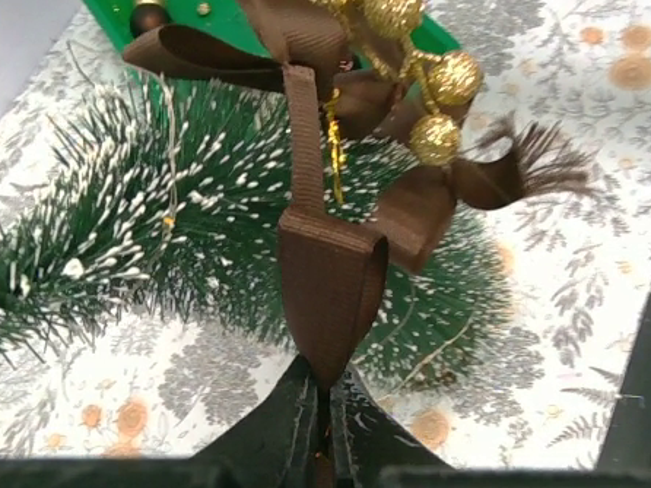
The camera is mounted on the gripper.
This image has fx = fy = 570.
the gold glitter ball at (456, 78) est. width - 14 mm.
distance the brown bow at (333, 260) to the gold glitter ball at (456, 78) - 71 mm.
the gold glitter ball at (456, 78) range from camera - 146 mm.
